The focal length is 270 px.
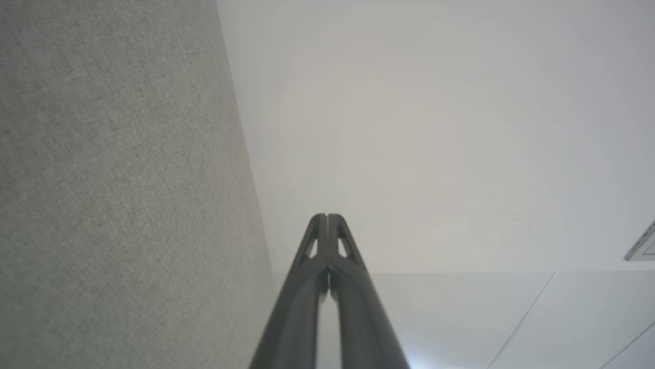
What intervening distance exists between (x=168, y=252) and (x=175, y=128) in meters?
0.098

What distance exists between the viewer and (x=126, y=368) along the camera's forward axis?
17.4 cm

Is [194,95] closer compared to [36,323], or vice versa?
[36,323]

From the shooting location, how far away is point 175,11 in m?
0.217

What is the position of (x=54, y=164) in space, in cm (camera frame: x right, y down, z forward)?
(-13.2, -1.0, 12.7)

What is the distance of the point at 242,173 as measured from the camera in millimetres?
374

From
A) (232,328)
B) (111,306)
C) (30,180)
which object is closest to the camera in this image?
(30,180)

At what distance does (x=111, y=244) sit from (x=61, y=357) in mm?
60

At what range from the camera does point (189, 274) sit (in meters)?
0.240

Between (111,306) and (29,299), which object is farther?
(111,306)

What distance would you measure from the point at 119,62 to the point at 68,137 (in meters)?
0.058

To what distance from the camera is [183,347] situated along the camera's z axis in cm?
23.4

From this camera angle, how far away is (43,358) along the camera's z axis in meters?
0.125

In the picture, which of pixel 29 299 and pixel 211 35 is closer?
pixel 29 299

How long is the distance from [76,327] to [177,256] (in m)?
0.084

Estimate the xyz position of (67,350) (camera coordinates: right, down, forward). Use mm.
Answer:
(-135, 86, 137)

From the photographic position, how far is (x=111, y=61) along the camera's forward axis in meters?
0.155

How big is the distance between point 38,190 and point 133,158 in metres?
0.059

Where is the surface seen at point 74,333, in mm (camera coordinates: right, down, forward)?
(-134, 79, 140)

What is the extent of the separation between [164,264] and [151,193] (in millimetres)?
57

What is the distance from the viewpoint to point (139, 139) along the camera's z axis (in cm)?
18.1

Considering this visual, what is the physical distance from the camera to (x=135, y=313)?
0.181 meters

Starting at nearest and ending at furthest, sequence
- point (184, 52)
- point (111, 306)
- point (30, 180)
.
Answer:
1. point (30, 180)
2. point (111, 306)
3. point (184, 52)
